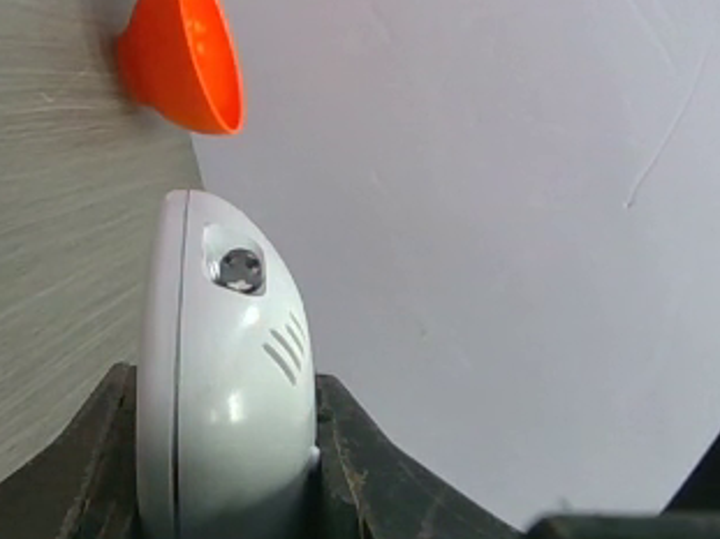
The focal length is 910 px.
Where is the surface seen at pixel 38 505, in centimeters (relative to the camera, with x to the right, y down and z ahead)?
(-3.2, 2.3, 8.6)

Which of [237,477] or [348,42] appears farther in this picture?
[348,42]

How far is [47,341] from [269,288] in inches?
12.40

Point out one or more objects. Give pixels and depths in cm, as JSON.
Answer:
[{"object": "white remote control", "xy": [225, 463], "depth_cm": 8.6}]

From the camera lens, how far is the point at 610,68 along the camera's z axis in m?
0.690

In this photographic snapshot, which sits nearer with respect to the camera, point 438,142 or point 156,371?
point 156,371

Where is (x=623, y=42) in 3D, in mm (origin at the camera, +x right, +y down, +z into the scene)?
(189, -164, 686)

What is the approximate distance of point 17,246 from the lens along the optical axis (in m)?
0.378

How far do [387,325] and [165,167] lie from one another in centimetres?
23.4

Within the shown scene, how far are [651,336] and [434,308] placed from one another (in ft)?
0.548

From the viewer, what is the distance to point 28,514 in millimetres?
84

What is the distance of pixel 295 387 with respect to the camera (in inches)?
3.72

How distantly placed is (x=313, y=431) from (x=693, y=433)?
2.275 ft

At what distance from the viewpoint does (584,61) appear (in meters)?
0.690

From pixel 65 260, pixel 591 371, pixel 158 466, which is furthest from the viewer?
pixel 591 371

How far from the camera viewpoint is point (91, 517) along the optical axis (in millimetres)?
84

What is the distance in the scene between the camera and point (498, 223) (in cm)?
71.8

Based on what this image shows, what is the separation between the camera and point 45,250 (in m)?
0.401
